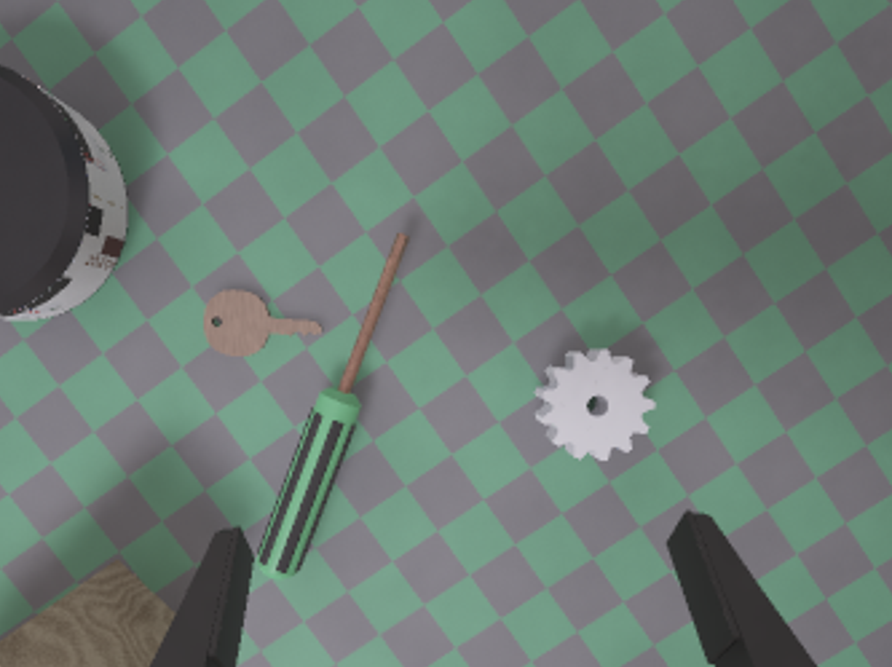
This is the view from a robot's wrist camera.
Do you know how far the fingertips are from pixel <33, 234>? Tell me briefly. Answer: approx 17.2 cm
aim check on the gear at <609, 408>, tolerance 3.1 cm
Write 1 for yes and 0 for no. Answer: 0
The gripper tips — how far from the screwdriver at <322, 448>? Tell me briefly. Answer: My estimate: 9.6 cm.
